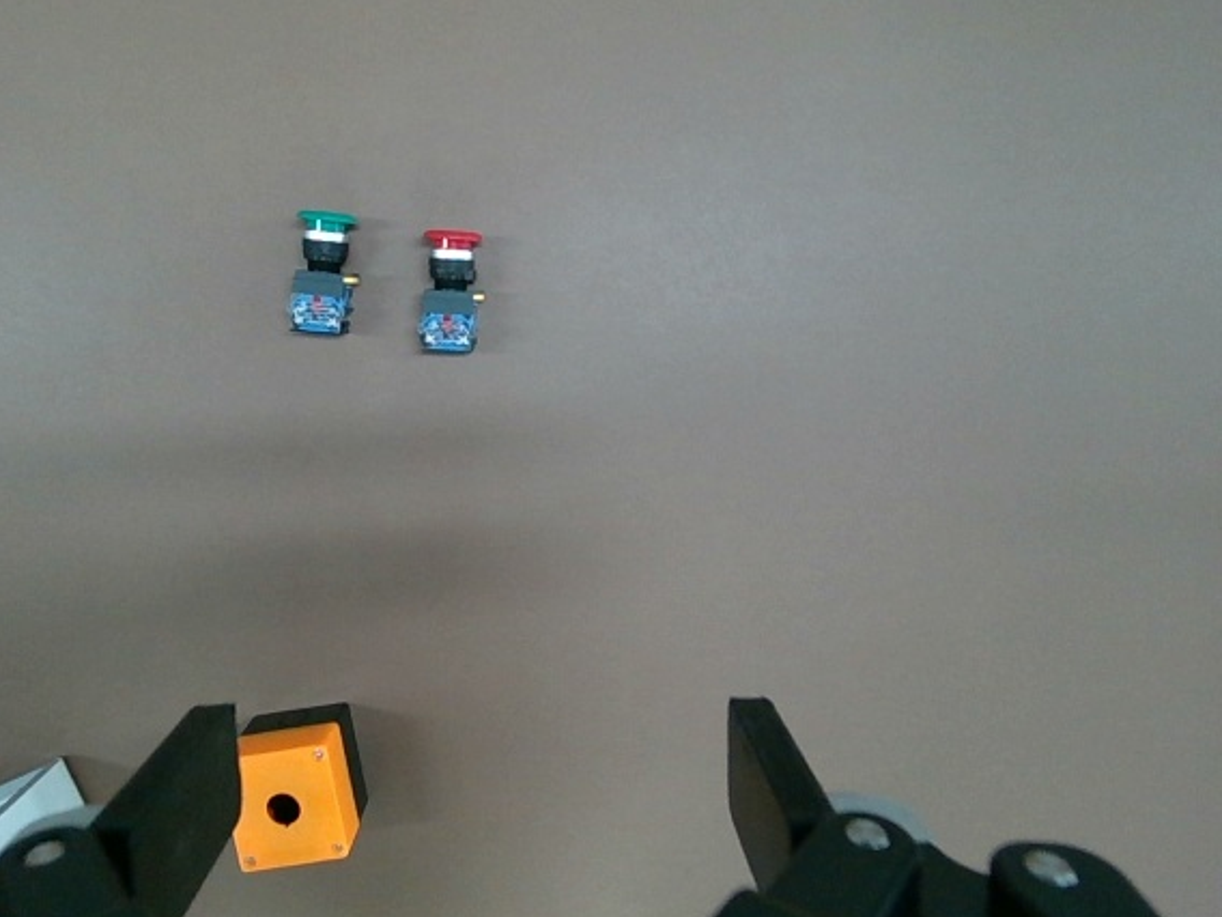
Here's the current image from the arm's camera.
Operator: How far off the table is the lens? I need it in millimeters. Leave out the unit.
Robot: 565
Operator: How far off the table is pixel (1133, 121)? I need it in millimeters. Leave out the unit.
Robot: 0
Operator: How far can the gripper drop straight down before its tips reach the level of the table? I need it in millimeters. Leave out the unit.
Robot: 409
